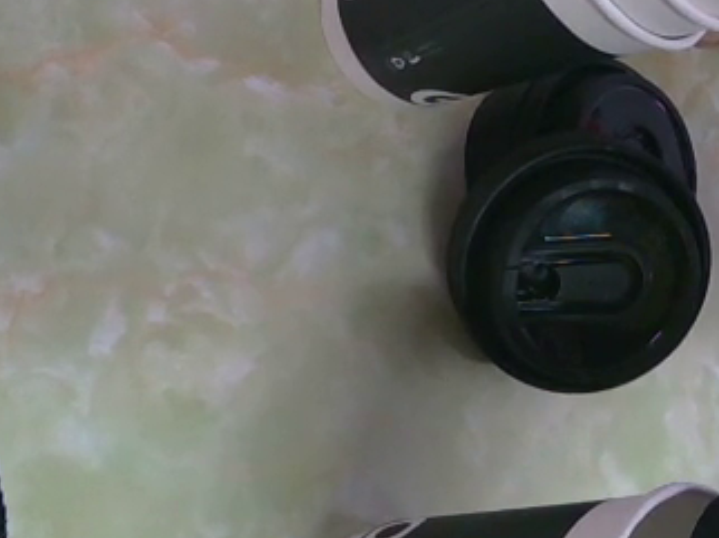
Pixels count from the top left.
is the black lid seen at column 577, row 271 thinner than 4.1 cm across
(yes/no)
no

